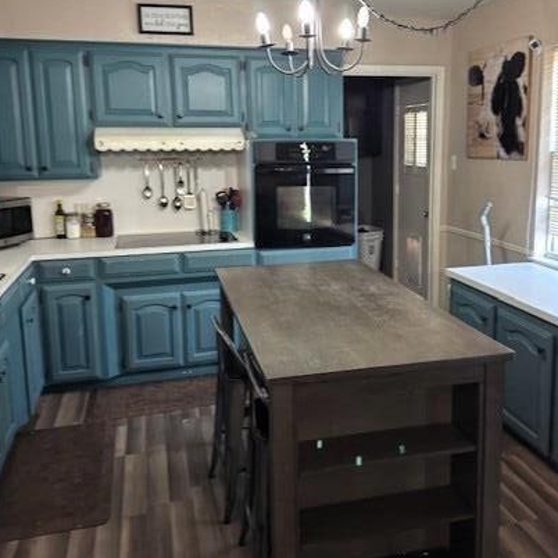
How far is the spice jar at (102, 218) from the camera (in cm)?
408.6
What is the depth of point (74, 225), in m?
4.02
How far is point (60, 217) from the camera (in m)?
4.02
